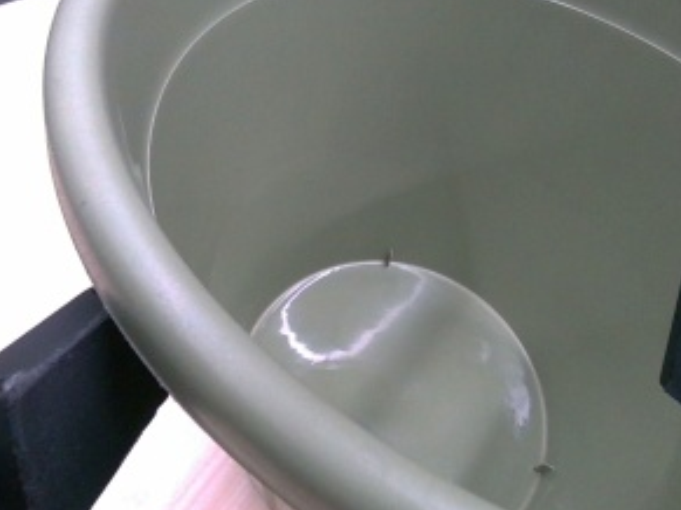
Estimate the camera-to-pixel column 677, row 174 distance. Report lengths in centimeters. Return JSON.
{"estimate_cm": 16.9}
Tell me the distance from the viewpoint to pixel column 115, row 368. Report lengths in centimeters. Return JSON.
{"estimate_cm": 7.2}
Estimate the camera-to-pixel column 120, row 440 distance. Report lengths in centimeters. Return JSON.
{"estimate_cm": 7.4}
